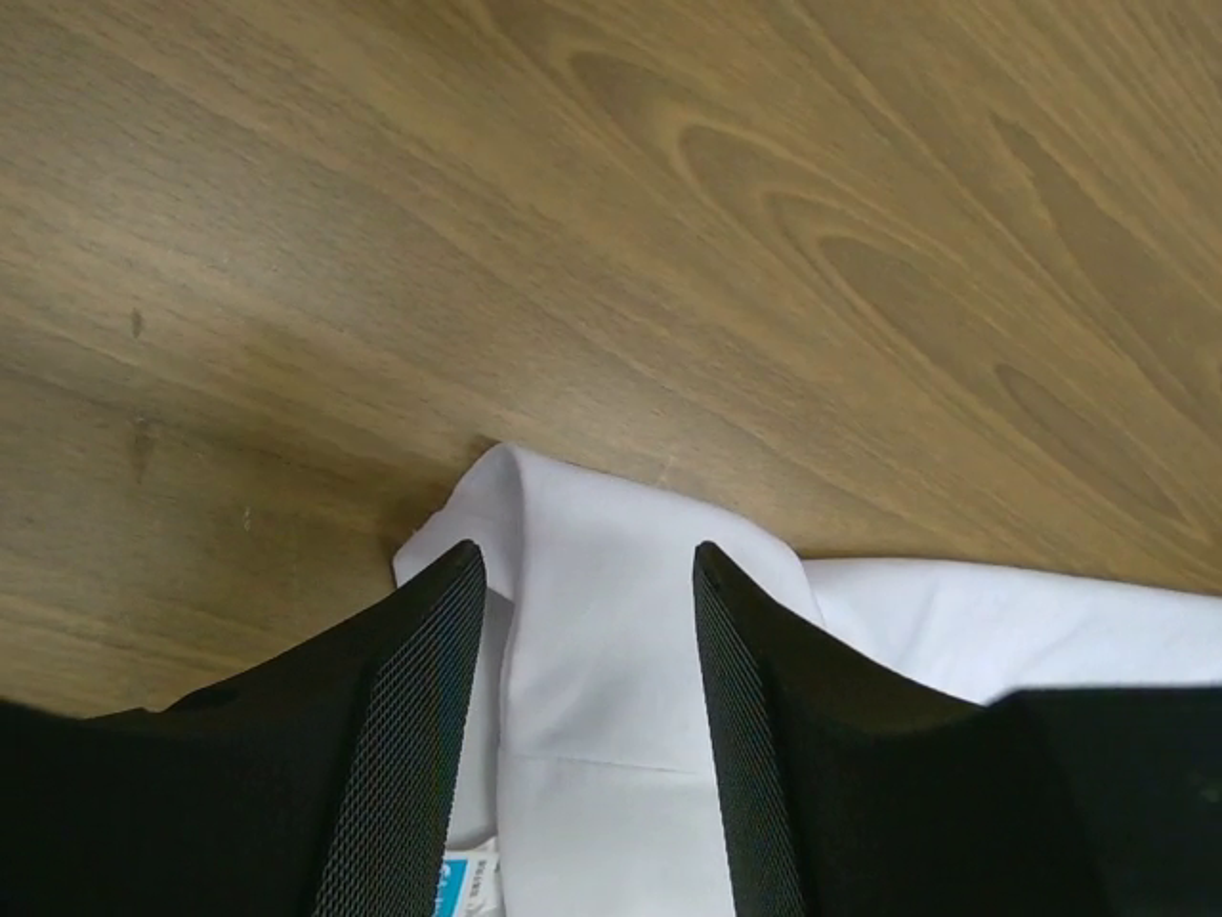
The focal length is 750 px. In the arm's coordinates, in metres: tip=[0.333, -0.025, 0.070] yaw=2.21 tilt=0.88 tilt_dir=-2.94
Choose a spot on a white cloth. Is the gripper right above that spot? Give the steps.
White cloth: at (587, 755)
Spot straight below the gripper: (509, 525)
Gap right in the image ~ 0.026 m
Gap up in the image ~ -0.072 m
Image right, in the arm's axes = (cos(yaw), sin(yaw)) = (cos(2.21), sin(2.21)) = (-0.597, 0.803)
Image up, in the arm's axes = (-sin(yaw), cos(yaw)) = (-0.803, -0.597)
Move = gap right * image right + gap up * image up = 0.026 * (-0.597, 0.803) + (-0.072) * (-0.803, -0.597) = (0.042, 0.064) m
New position = tip + move = (0.333, -0.025) + (0.042, 0.064) = (0.375, 0.039) m
Distance to move = sqrt(0.042**2 + 0.064**2) = 0.077 m
Lined up (within 0.02 m)? 0.077 >= 0.02, so no
